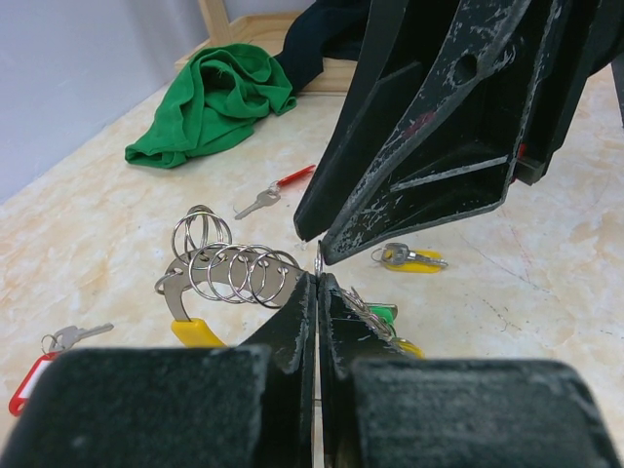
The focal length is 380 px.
Nudging the yellow tag at pixel (193,333) so it sits further from the image's vertical centre line means moving it which way, left or right?
Answer: left
Say the yellow tag at pixel (193,333) is blown rightward. Does it drift toward the middle or the edge of the image?
Answer: the middle
